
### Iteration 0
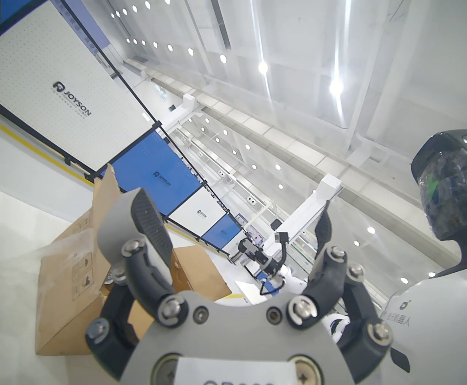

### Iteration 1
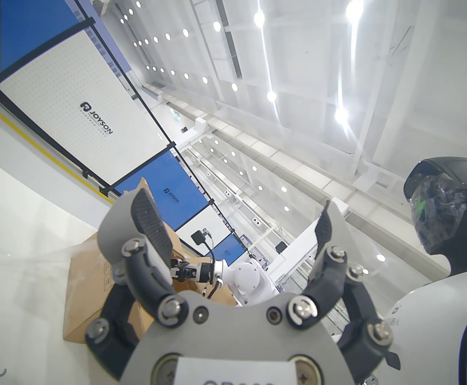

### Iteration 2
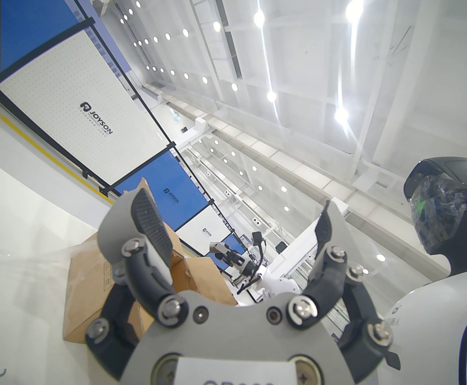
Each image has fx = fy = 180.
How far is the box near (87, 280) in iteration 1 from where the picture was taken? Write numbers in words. thirty-four centimetres
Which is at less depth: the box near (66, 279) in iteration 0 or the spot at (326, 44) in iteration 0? the box near (66, 279) in iteration 0
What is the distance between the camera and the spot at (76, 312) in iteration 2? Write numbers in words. thirty centimetres
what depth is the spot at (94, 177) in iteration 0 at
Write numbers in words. two hundred twenty-four centimetres
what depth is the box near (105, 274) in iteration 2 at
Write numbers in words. thirty-three centimetres
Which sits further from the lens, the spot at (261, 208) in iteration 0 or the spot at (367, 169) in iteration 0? the spot at (261, 208) in iteration 0
